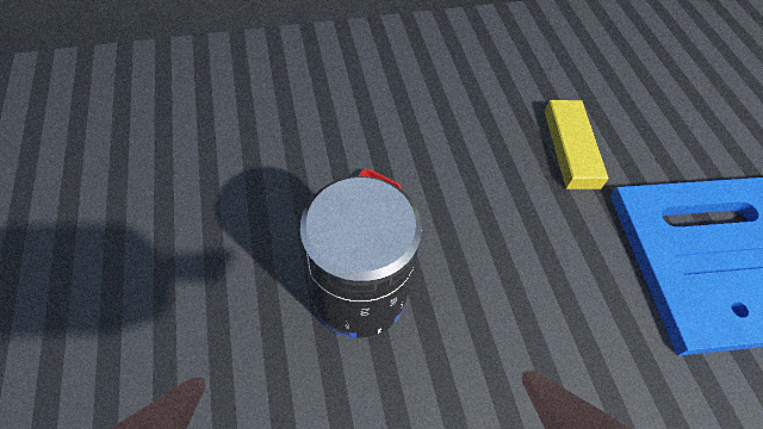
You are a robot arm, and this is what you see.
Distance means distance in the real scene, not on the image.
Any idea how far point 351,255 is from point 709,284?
approx. 30 centimetres
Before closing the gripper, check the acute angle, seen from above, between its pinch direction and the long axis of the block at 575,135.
approx. 89°
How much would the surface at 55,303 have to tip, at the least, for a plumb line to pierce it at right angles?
approx. 0°
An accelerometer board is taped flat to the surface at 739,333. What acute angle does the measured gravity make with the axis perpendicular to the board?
approx. 0°
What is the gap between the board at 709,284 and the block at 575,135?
approx. 1 centimetre
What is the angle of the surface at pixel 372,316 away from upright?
approx. 0°
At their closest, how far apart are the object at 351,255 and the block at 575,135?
approx. 18 centimetres
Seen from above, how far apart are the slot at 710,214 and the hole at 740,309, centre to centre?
approx. 9 centimetres
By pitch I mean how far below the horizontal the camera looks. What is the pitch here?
approx. 58°
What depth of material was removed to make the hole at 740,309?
approx. 1 centimetre
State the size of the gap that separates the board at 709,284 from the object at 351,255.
approx. 20 centimetres
